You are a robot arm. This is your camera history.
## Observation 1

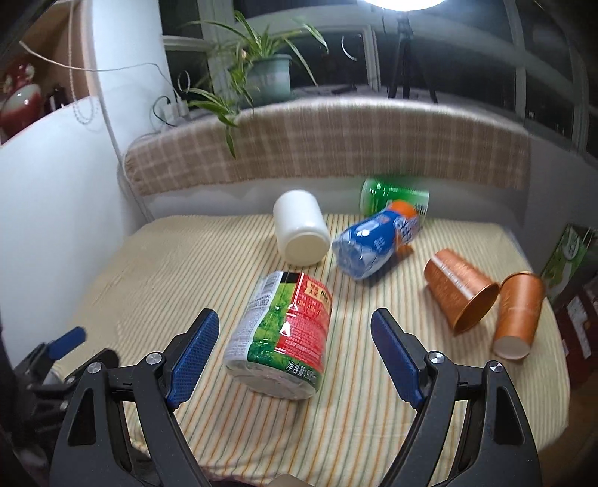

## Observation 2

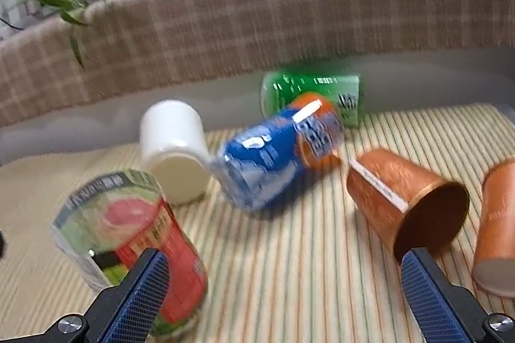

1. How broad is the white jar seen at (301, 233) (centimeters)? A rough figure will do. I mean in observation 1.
Just about 7 centimetres.
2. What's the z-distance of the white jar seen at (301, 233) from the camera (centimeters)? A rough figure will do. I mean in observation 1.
Looks like 28 centimetres.
